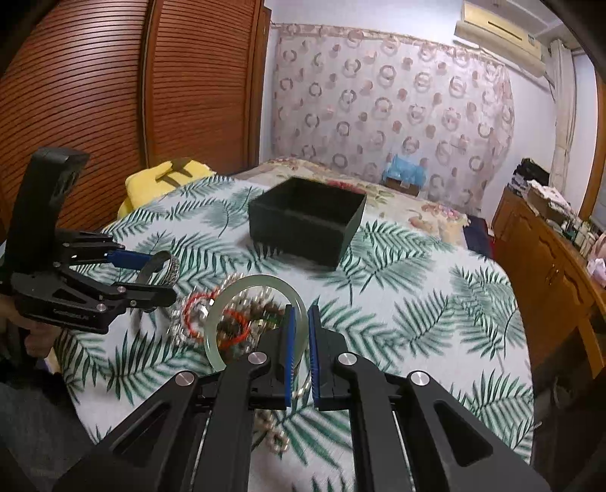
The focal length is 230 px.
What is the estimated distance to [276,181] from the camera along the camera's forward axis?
3.972 feet

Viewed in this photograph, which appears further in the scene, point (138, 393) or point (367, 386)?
point (138, 393)

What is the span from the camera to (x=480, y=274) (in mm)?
289

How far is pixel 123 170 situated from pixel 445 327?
3.580 ft

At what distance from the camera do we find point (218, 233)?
322 mm

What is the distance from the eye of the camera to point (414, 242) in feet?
1.128

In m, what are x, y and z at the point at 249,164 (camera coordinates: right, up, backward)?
(-0.354, 0.611, -1.465)

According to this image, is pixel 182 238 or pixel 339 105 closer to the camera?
pixel 182 238

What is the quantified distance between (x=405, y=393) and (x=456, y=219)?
1.404m

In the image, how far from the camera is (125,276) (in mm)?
235

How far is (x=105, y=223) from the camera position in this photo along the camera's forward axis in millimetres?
690

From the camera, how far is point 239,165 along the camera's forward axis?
1365 mm

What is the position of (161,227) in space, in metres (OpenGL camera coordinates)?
(-0.228, 0.046, -0.327)

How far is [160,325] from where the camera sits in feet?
0.631

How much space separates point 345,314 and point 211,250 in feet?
0.611

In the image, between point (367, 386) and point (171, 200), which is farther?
point (171, 200)

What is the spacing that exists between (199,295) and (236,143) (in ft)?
4.314
